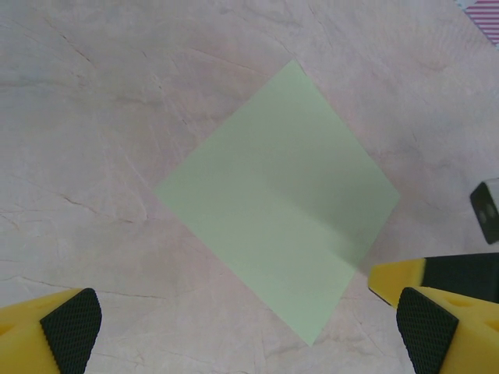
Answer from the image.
(1) How much does the wrist need to advance for the fingertips to be even with the sheet at column 277, row 199 (cm)? A rough figure will do. Say it as you would aloud.
Solution: seventeen centimetres
(2) Which side of the fingers is the sheet at column 277, row 199 on, and how far over (cm)? A rough figure will do. Say it as you would aloud.
Solution: right three centimetres
